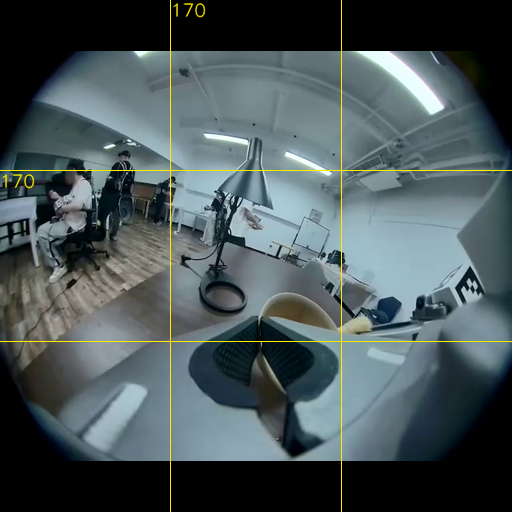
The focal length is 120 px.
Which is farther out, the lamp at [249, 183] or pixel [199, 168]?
The farther one is pixel [199, 168].
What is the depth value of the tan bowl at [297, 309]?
I'd estimate 0.5 feet.
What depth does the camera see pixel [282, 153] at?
Roughly 8.8 feet from the viewpoint.
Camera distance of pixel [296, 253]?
Looks like 12.3 feet.
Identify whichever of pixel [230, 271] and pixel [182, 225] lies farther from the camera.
It's pixel [182, 225].
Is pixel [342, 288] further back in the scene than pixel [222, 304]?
yes
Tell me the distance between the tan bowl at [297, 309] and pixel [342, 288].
Just about 9.6 feet.
